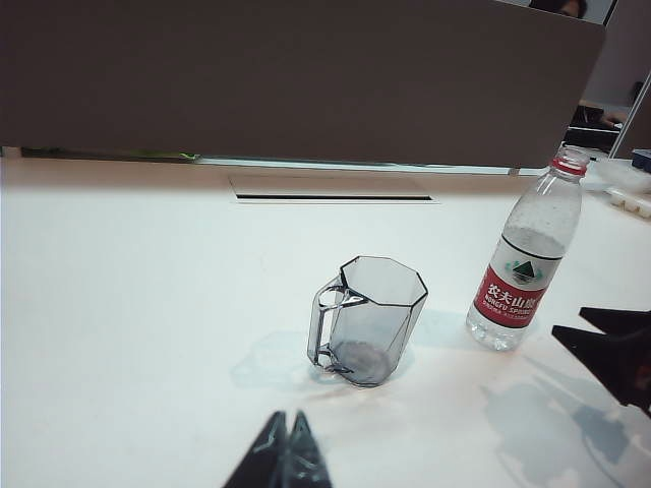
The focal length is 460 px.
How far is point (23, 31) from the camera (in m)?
0.644
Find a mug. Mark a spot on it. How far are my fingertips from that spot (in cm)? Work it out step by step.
Where the fingertips would meet: at (288, 430), depth ~ 9.5 cm
Mug: at (378, 287), depth ~ 44.8 cm
Ahead = object depth - fingertip depth = 44.8 - 9.5 = 35.3 cm
Right of the fingertips ~ 5.3 cm
Down from the fingertips ~ 0.3 cm
Total distance = sqrt(ahead**2 + right**2 + down**2) = sqrt(35.3**2 + 5.3**2 + 0.3**2) = 35.7 cm
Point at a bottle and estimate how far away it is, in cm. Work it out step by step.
Position in the image: (543, 219)
Edges: (482, 343), (578, 151)
Size in pixels = sqrt((578 - 482)**2 + (343 - 151)**2) = 215 px
Physical size ~ 22.8 cm
Distance from the camera = focal length * physical size / size in pixels = 460 * 22.8 / 215 = 48.8 cm
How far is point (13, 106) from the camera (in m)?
0.692
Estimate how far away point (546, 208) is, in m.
0.452
